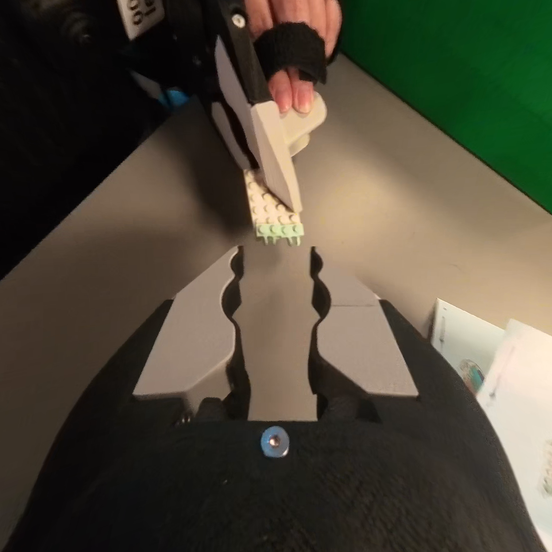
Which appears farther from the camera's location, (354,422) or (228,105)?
(228,105)

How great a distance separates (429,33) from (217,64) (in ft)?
0.52

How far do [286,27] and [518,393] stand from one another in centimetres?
23.0

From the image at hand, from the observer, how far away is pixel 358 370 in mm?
69

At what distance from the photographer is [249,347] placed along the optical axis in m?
0.17

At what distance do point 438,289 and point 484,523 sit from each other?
0.610 feet

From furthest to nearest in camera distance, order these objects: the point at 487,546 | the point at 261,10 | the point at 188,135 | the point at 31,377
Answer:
the point at 188,135, the point at 31,377, the point at 261,10, the point at 487,546

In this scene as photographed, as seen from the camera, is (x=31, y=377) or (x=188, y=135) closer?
(x=31, y=377)

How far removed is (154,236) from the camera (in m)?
0.18

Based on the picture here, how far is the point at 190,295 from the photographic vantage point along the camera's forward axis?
97 millimetres

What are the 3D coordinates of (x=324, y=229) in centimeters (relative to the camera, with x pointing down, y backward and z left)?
(-3.8, -19.7, -3.9)

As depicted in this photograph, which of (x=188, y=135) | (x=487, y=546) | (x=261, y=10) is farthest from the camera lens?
(x=188, y=135)

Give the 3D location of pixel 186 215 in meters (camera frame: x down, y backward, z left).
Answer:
(-0.047, -0.188, 0.069)

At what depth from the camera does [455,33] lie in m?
0.17

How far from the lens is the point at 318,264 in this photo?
0.12m

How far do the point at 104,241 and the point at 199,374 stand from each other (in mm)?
159

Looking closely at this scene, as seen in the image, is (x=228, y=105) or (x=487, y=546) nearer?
(x=487, y=546)

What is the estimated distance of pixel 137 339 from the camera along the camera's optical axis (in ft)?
0.26

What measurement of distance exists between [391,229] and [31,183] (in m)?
0.28

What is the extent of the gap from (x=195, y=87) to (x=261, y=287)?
0.517 feet

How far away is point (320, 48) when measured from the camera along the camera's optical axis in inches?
5.48

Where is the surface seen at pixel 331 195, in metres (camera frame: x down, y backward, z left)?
(-0.067, -0.203, -0.047)

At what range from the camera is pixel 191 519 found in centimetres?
4.2
